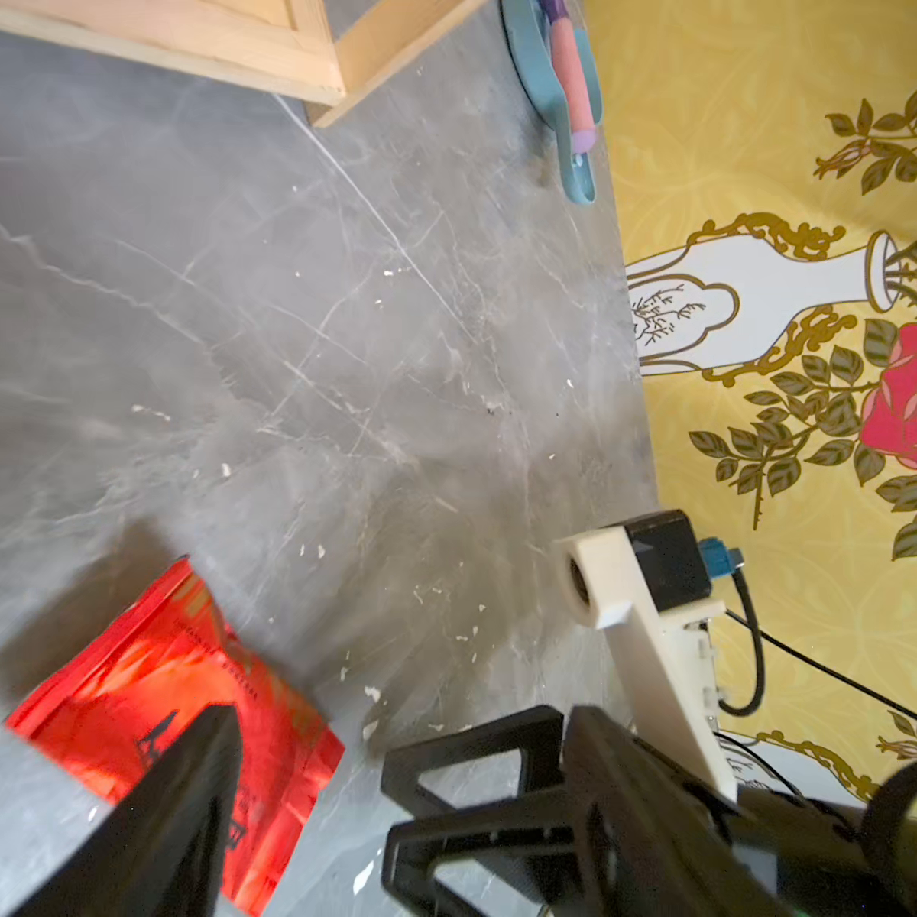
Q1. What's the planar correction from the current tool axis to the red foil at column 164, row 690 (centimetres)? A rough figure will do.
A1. left by 7 cm, down by 4 cm

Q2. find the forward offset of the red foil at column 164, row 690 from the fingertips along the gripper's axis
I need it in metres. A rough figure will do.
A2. ~0.04 m

